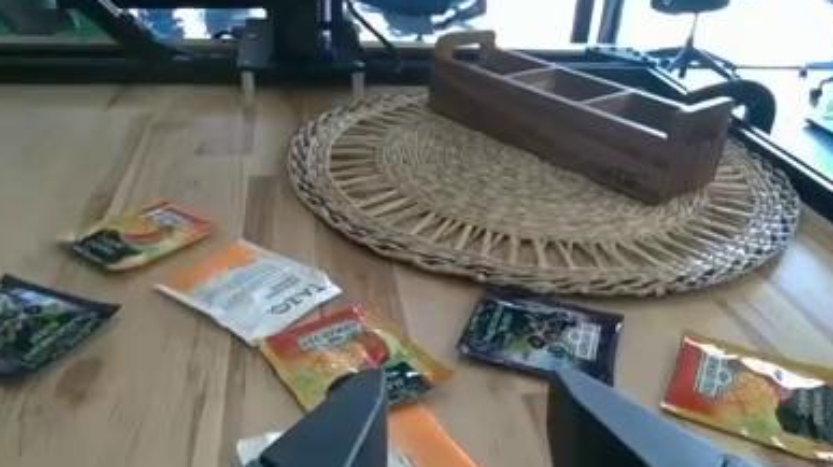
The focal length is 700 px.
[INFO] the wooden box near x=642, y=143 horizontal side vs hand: right
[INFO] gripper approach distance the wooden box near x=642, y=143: 38.2 centimetres
